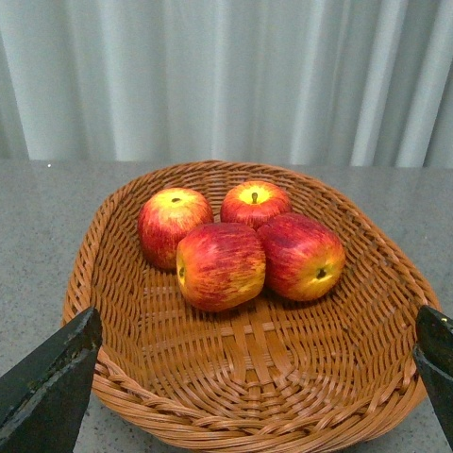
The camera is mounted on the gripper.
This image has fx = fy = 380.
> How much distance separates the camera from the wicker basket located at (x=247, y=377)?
24.9 cm
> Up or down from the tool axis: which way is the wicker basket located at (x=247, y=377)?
down
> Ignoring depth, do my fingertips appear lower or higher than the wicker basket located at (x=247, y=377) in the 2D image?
higher
